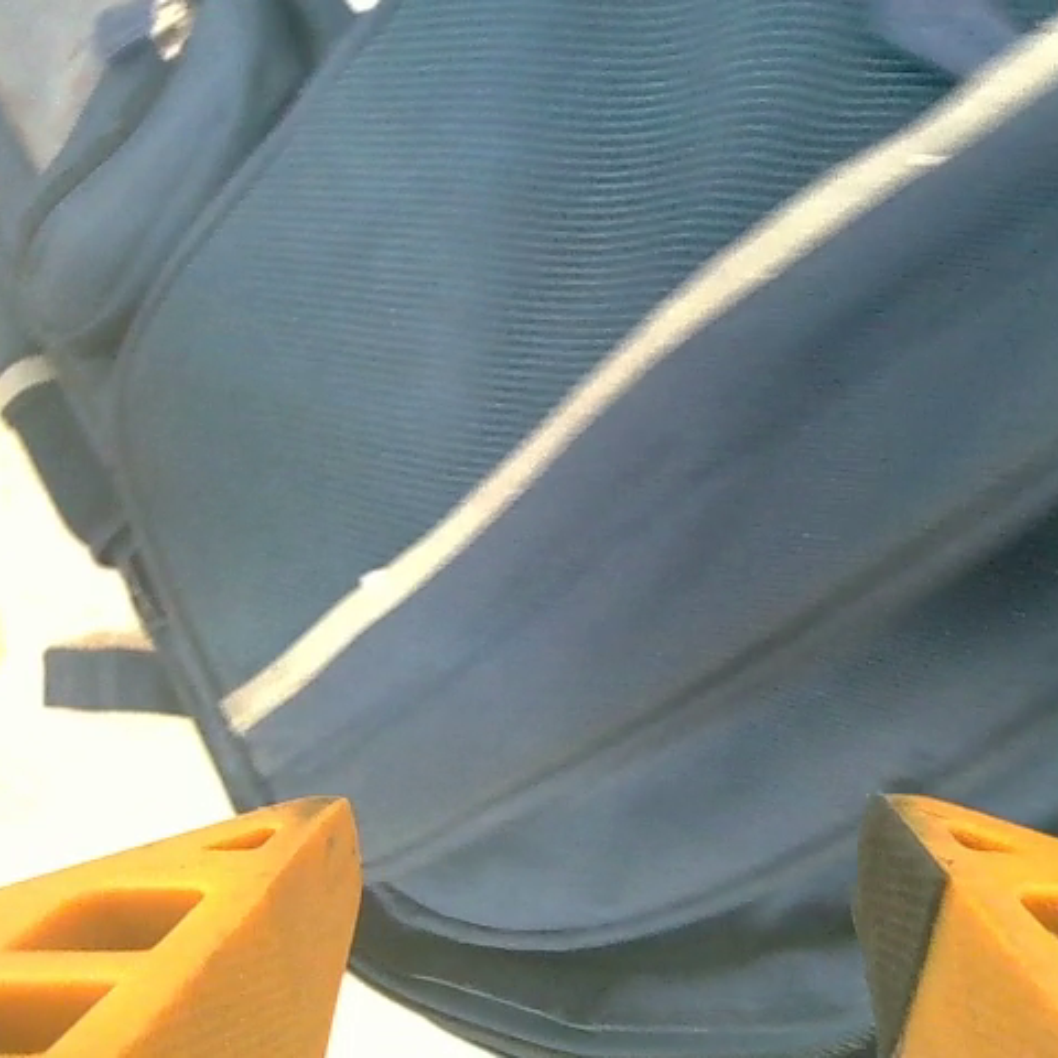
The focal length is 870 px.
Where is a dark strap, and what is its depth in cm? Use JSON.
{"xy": [84, 677], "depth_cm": 35.2}
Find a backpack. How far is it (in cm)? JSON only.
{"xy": [490, 430], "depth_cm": 17.3}
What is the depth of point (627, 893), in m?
0.179
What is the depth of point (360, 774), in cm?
18.6
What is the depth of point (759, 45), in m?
0.144
